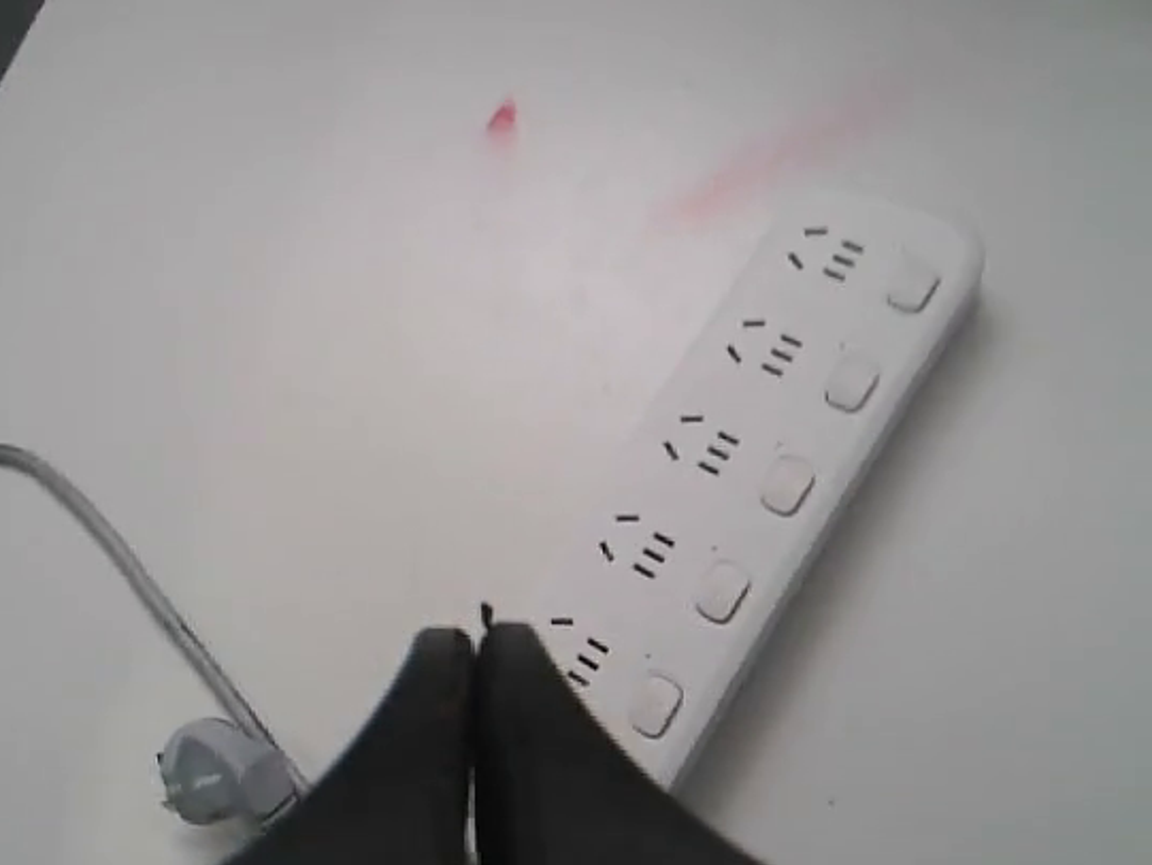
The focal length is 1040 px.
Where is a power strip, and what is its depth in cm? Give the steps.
Pixel: (769, 448)
Opposite edges: (652, 409), (833, 519)
Apparent span = √((833 − 652)² + (519 − 409)²) = 212 px
Real span ≈ 6.8 cm
Depth = focal length × real span ÷ apparent span = 1040 × 6.8 ÷ 212 = 33.4 cm
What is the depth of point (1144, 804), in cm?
30.9
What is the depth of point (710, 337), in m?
0.364
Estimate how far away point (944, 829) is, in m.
0.321
